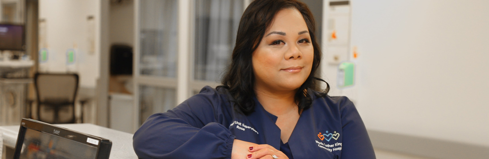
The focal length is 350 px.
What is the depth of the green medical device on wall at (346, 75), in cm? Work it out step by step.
Endpoints: (346, 61), (345, 88)
Real size ≈ 19.7 cm
Apparent size = √((346 − 345)² + (88 − 61)²) = 27 px
Distance = focal length × real size / apparent size = 350 × 19.7 / 27 = 255.4 cm
